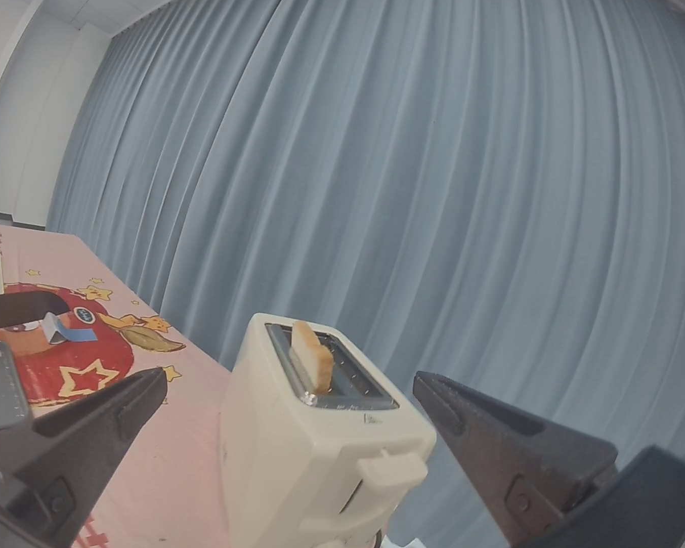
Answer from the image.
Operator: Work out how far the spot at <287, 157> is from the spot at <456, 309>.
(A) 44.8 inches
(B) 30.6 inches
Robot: B
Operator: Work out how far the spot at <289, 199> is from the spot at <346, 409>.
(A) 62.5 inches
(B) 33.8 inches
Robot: B
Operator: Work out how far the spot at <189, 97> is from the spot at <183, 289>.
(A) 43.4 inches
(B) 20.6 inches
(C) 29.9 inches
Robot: A
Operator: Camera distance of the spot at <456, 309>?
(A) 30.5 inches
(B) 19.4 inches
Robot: A
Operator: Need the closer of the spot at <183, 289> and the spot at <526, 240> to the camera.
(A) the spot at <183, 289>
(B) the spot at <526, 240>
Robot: B
